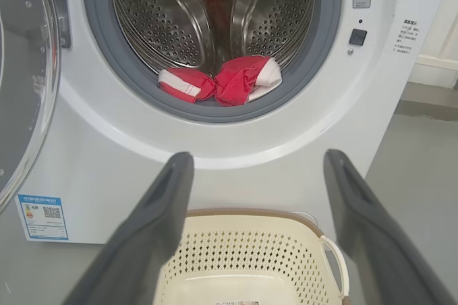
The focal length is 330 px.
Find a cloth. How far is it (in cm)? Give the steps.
Location: (183, 82)
Edge pixels: (158, 74), (212, 93)
Size in pixels = sqrt((212 - 158)^2 + (93 - 74)^2) = 57 px
Real size ≈ 9.2 cm
Depth = focal length * real size / size in pixels = 330 * 9.2 / 57 = 53.3 cm
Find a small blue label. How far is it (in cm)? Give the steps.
Location: (39, 207)
Edge pixels: (22, 217), (63, 217)
Size in pixels = 63 - 22 = 41 px
Real size ≈ 7.2 cm
Depth = focal length * real size / size in pixels = 330 * 7.2 / 41 = 58.0 cm
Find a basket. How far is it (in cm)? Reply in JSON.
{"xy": [252, 300], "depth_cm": 60.8}
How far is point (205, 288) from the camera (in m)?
0.611
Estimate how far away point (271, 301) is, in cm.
61.2
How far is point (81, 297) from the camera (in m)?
0.060
